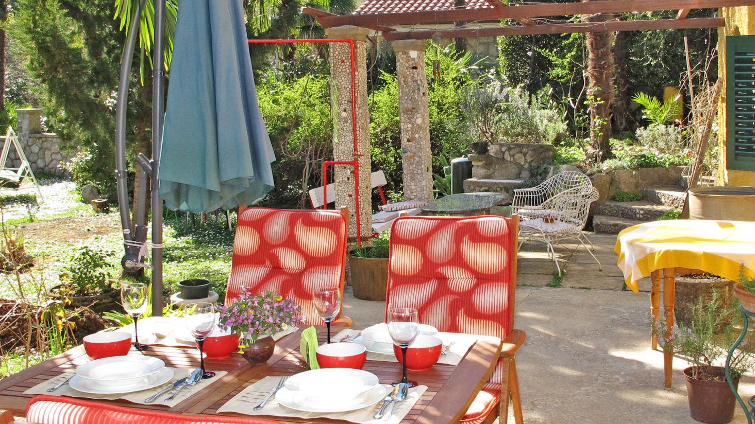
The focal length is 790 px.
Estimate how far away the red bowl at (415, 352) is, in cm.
230.1
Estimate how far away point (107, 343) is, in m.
2.477
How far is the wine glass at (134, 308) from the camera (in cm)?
258.8
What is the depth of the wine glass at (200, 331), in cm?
239.8
